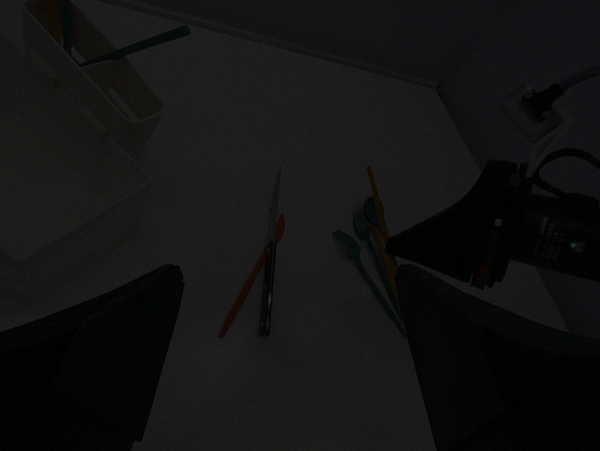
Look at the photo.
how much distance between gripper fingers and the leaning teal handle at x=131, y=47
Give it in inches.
10.3 in

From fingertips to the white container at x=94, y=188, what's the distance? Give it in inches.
12.8 in

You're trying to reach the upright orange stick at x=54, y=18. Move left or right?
Left

